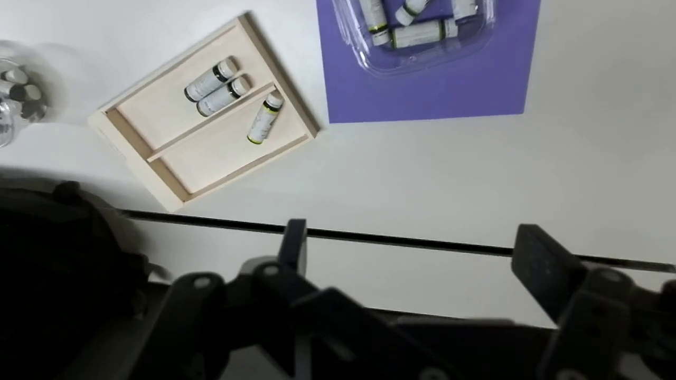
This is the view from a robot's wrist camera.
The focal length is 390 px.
Judging by eye, the table at x=412, y=174 is 22.8 inches from the camera.
In the real scene, the table at x=412, y=174 and point x=454, y=138 are separated by 3.2 inches, point to point.
Taking depth into account, point x=247, y=205 and point x=129, y=142 are 7.7 inches apart.
The distance of point x=647, y=157 from point x=163, y=111 is about 26.7 inches.
The camera's distance to point x=454, y=138 comes out to 21.3 inches.
Looking through the camera, point x=491, y=63 is about 19.0 inches away.
The image puts point x=129, y=142 at a depth of 22.4 inches.
